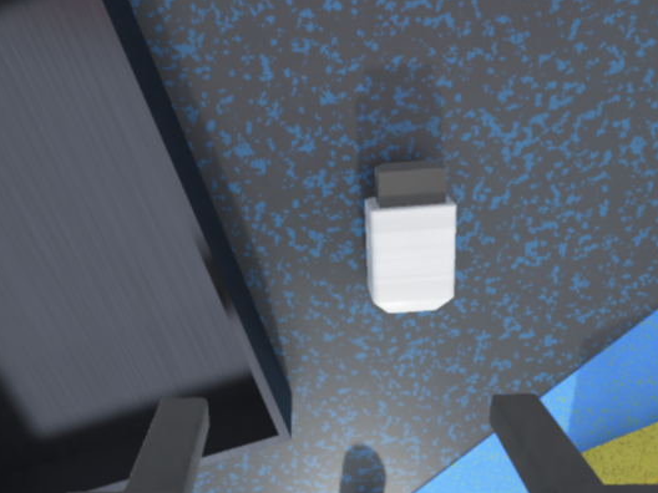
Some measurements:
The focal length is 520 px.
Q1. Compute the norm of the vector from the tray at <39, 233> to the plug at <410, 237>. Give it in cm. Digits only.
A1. 14.0

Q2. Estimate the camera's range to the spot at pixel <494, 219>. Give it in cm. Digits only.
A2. 20.7

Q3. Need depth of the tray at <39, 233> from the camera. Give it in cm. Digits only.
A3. 19.4

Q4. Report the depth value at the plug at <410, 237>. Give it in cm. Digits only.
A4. 18.8

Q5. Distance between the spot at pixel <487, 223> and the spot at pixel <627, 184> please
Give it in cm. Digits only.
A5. 5.4

